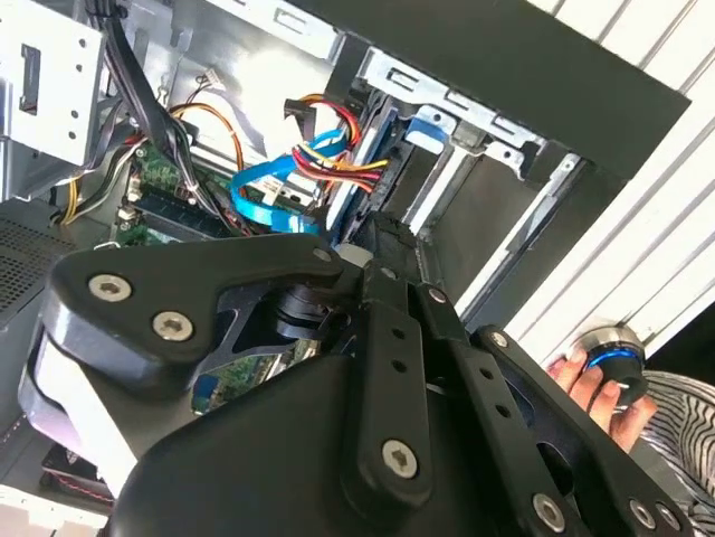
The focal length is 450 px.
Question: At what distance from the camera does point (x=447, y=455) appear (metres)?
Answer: ~0.077 m

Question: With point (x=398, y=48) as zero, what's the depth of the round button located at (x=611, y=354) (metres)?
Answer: ~0.271 m

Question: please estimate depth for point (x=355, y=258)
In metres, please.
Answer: ~0.135 m

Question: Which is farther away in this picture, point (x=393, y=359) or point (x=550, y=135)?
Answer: Point (x=550, y=135)

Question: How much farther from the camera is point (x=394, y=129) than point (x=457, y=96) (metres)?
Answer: ~0.032 m

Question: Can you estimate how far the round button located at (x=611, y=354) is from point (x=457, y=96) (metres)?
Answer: ~0.366 m

